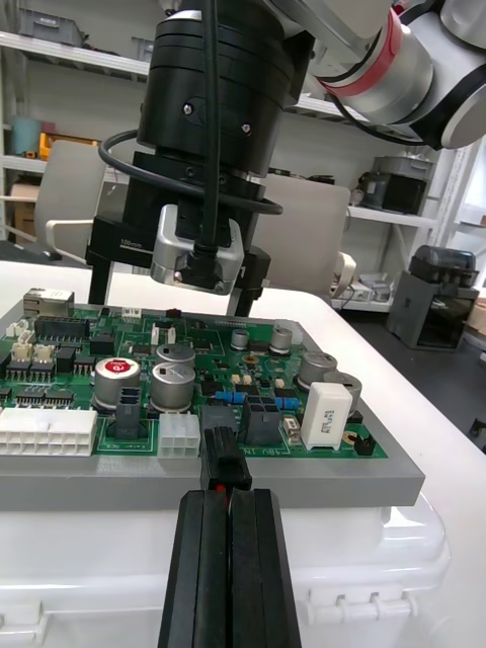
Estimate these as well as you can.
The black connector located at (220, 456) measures 14 millimetres across.
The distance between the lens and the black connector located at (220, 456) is 117 millimetres.
